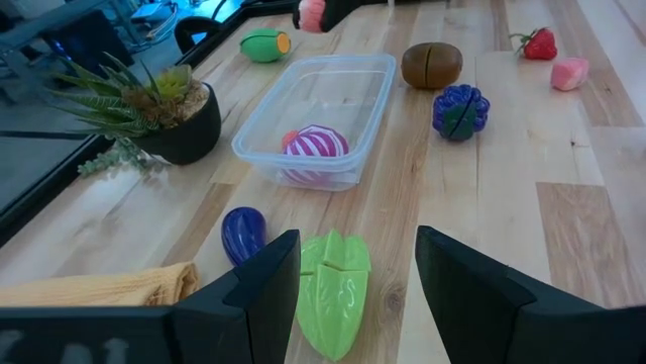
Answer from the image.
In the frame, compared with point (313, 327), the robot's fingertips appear higher.
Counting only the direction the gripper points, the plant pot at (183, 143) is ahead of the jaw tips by 0.24 m.
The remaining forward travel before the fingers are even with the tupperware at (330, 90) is 0.31 m.
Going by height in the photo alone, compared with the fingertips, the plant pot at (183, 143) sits higher.
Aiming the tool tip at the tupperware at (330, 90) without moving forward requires 0.01 m to the left and 0.03 m up.
